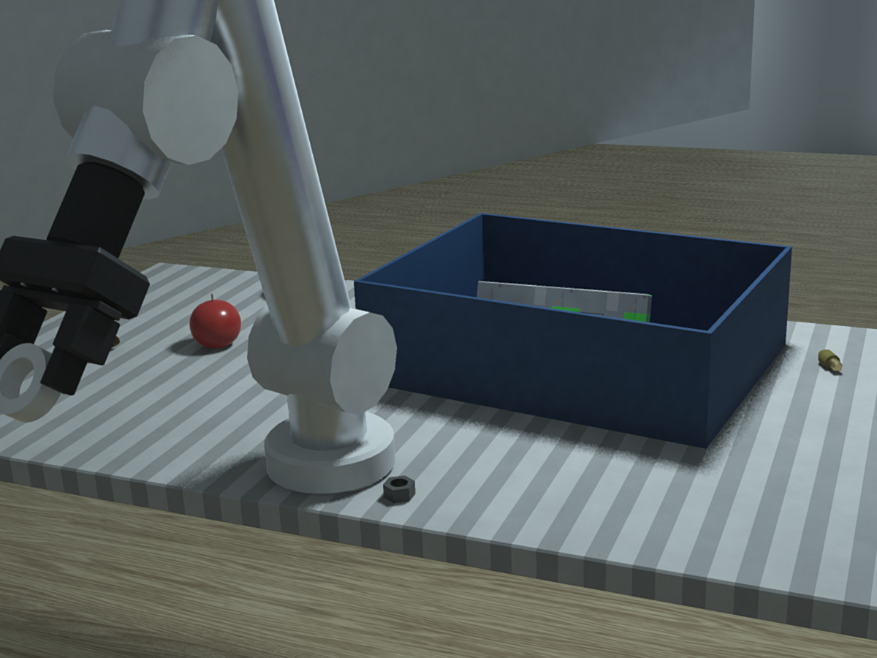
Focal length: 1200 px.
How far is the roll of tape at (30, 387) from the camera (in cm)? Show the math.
True size ≈ 5.6 cm
Opposite edges: (30, 343), (30, 421)
Apparent size = 421 - 343 = 78 px
Depth = focal length · true size / apparent size = 1200 · 5.6 / 78 = 86.2 cm
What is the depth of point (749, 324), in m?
1.248
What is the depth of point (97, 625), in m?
2.224
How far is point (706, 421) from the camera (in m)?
1.159
